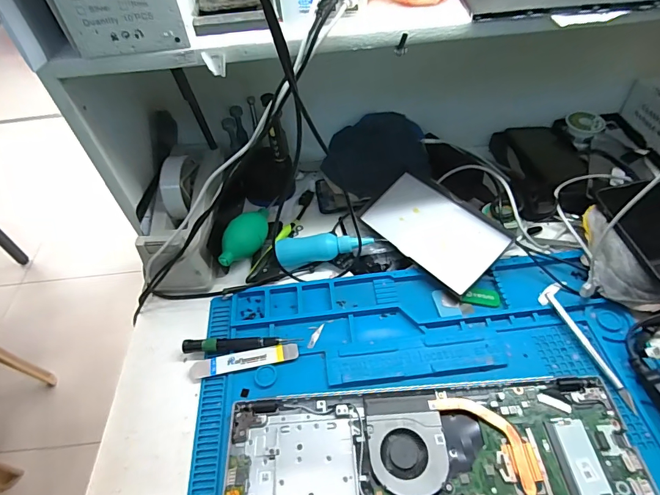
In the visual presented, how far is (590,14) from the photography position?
1.103ft

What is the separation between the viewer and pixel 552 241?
524mm

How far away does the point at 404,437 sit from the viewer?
14.51 inches

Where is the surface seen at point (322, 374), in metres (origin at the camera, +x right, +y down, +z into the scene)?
(-0.007, 0.134, 0.425)

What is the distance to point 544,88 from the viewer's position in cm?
63.3

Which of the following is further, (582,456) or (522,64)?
(522,64)

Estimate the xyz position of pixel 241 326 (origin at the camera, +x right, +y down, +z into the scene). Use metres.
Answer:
(-0.104, 0.093, 0.472)

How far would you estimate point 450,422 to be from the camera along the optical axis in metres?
0.379

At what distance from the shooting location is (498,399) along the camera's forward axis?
0.384m

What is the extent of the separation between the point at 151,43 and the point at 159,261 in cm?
23.3

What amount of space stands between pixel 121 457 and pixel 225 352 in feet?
0.447

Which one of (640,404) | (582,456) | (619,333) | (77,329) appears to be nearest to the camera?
(582,456)

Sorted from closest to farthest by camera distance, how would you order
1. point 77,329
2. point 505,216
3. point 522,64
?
point 505,216
point 522,64
point 77,329

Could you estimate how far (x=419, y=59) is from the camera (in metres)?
0.600

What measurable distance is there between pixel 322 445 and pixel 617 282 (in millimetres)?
366

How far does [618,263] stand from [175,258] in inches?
19.75

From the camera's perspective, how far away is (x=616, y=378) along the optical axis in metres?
0.402

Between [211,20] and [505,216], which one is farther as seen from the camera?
[505,216]

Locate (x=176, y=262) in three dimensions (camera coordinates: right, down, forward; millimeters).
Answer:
(-177, 17, 461)

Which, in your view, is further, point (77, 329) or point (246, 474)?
point (77, 329)

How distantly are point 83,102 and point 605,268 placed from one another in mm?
587

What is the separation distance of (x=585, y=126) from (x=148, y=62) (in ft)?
1.987

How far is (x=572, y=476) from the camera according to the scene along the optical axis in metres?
0.341
